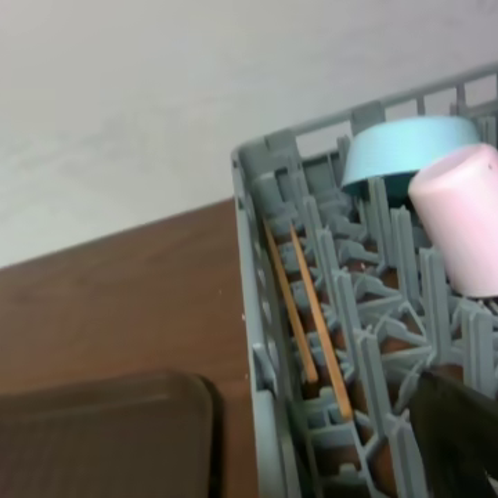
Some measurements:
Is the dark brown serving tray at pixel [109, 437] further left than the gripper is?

Yes.

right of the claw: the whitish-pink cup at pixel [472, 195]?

Yes.

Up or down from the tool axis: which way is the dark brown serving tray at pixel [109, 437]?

Down.

